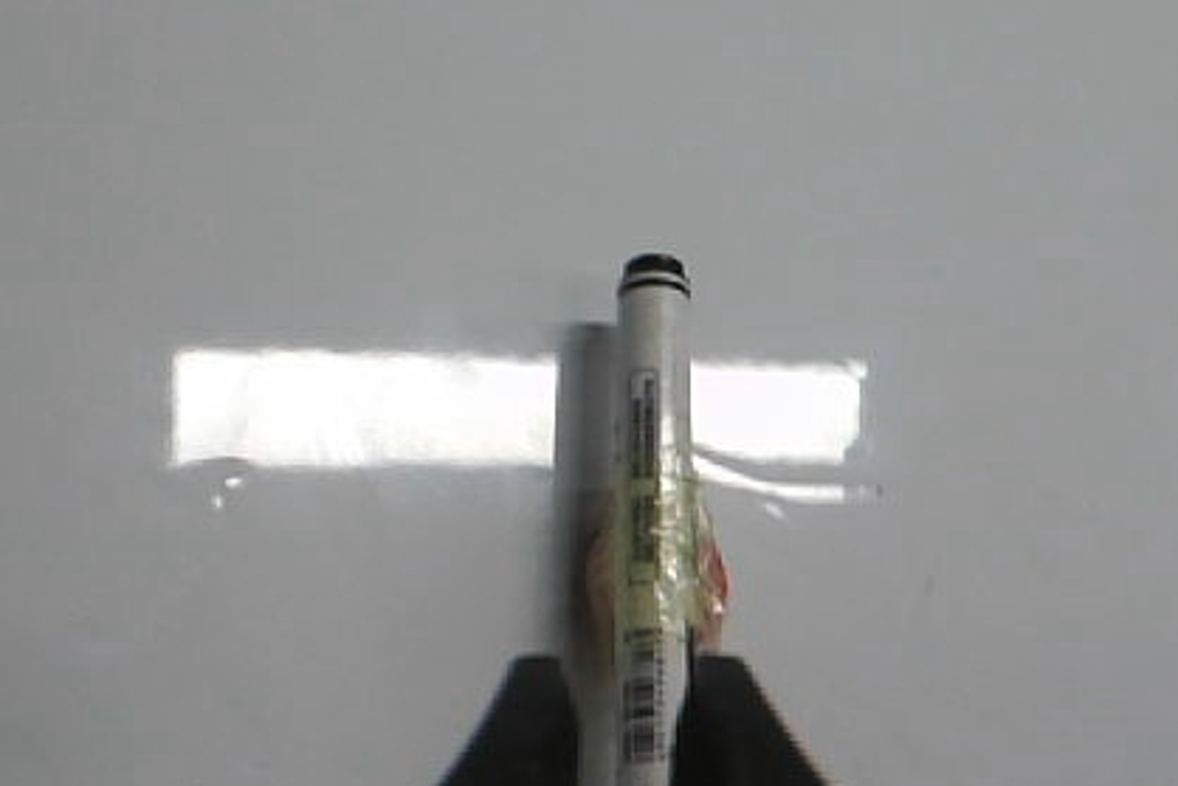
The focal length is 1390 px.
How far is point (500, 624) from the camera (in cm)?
26.2
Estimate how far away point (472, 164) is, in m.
0.30
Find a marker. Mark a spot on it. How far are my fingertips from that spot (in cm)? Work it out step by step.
Where the fingertips would meet: at (628, 756), depth ~ 11.6 cm
Marker: at (652, 452), depth ~ 25.5 cm
Forward = object depth - fingertip depth = 25.5 - 11.6 = 13.9 cm
Right of the fingertips ~ 0.4 cm
Down from the fingertips ~ -1.6 cm
Total distance = sqrt(forward**2 + right**2 + down**2) = sqrt(13.9**2 + 0.4**2 + (-1.6)**2) = 14.0 cm
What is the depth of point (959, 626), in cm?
30.0
